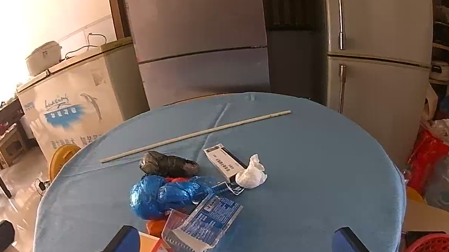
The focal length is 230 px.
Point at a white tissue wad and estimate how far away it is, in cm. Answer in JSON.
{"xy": [251, 174], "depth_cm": 40.7}
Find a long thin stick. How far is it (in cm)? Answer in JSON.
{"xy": [193, 135], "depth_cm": 62.3}
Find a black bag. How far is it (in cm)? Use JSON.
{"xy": [168, 163], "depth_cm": 44.0}
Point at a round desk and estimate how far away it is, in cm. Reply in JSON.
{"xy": [305, 195], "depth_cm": 39.5}
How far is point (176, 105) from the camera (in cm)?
83.3
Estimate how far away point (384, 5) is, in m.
0.610
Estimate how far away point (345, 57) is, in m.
0.779
